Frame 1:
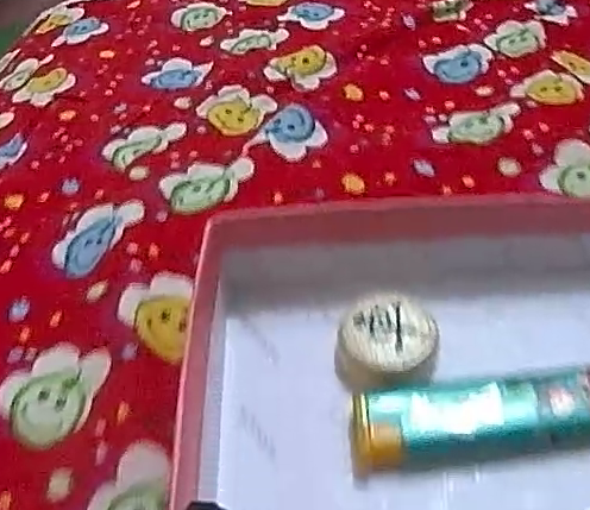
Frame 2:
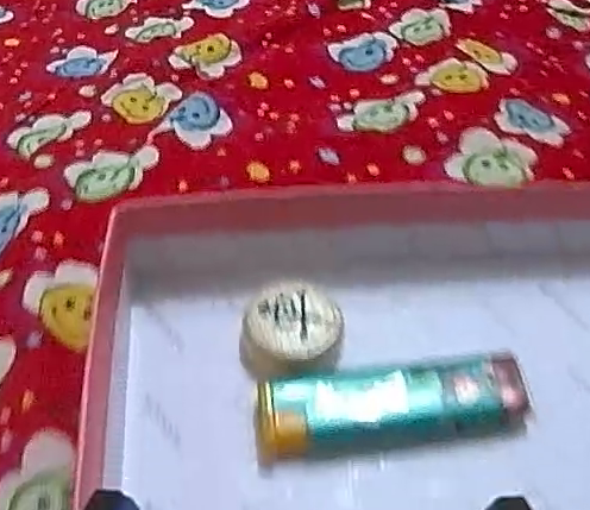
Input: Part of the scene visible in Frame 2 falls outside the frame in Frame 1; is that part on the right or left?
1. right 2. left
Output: 1.
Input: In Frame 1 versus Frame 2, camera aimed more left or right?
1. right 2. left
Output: 2.
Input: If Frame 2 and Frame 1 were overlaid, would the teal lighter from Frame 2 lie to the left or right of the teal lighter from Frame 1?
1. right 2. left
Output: 2.
